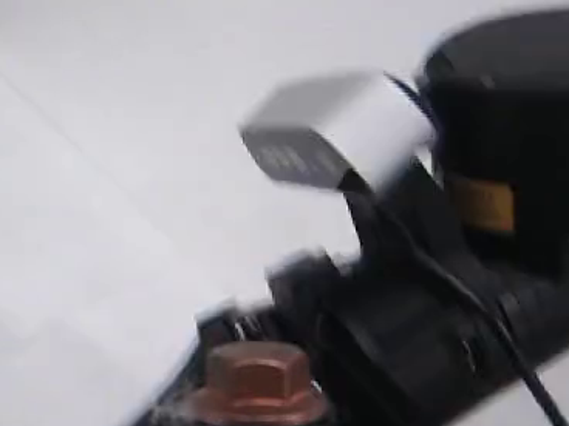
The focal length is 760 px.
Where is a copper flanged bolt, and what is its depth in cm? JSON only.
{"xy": [258, 382], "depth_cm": 11.0}
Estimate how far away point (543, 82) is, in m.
0.23
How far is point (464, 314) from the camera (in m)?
0.25
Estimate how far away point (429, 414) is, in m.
0.24
